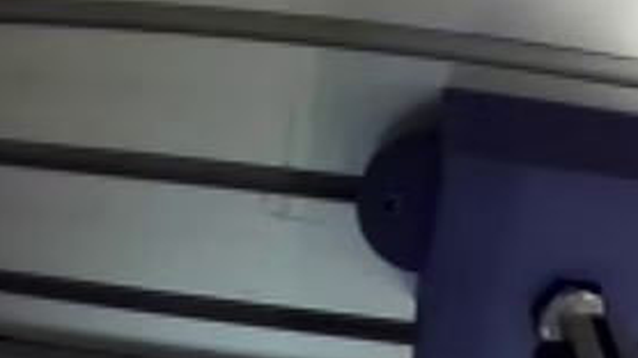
Distance of the point at 457,35 from the lens? Reply in plain English.
The estimated depth of the point at 457,35 from the camera is 270 millimeters.
Is it the case that the point at 471,127 is closer to the camera than the point at 506,95? Write 1 for yes and 0 for no.
1
Depth estimate for the point at 207,109, please. Reply in plain English.
Looking through the camera, the point at 207,109 is about 281 millimeters away.
What's the depth of the point at 363,131 in this frame? Reply in plain English.
The range from the camera to the point at 363,131 is 278 millimeters.
What is the true 3D distance from the point at 471,127 to the point at 363,131? Reply in plain English.
From the point at 471,127 to the point at 363,131 it is 56 millimeters.
How far from the camera would you say the point at 425,129 is? Reply in plain English.
Along the camera's viewing axis, the point at 425,129 is 275 millimeters out.
I need the actual distance from the point at 425,129 to the point at 506,95, not the on-screen one. Reply in plain English.
Measured in 3D, the distance from the point at 425,129 to the point at 506,95 is 28 millimeters.
How far does the camera sit from the point at 205,21? Reply in plain English.
Along the camera's viewing axis, the point at 205,21 is 279 millimeters out.
